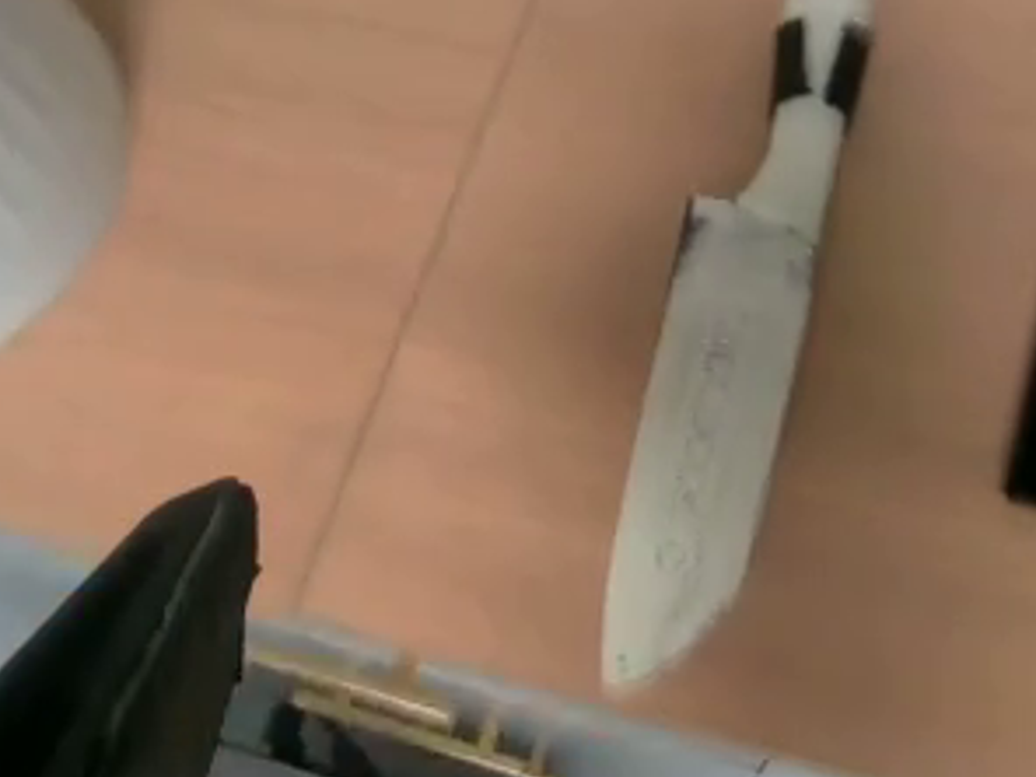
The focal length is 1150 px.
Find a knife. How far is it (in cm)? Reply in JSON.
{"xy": [736, 316], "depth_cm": 34.7}
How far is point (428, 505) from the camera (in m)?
0.34
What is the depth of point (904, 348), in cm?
34.8
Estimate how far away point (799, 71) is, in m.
0.37
